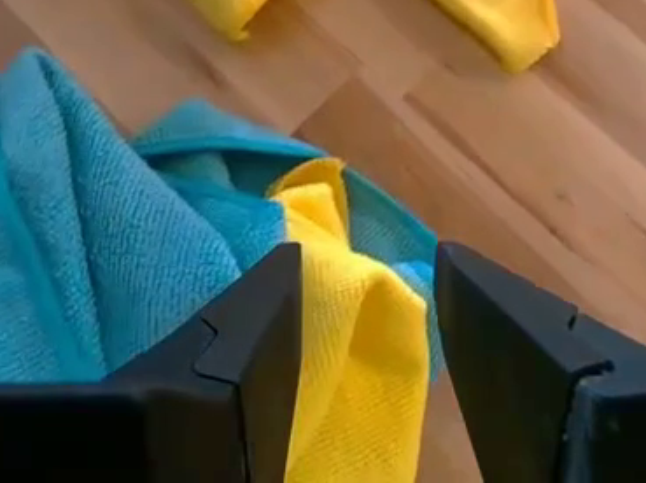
Measured along the approach axis, the fingertips are short of the blue towel near (9, 240) by 4.4 centimetres.
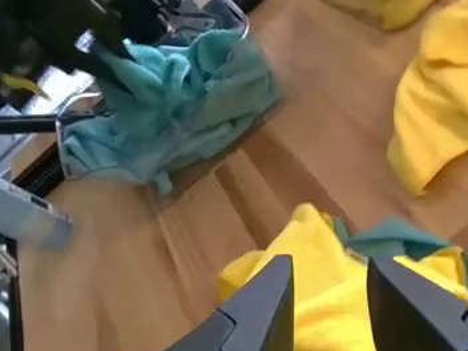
Measured along the approach axis, the fingertips are short of the teal microfiber towel near (202, 85) by 38.8 centimetres.
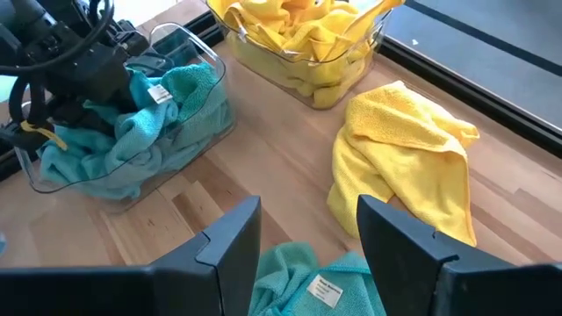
Measured along the approach axis, the fingertips are short of the yellow microfiber towel near (402, 140) by 26.0 centimetres.
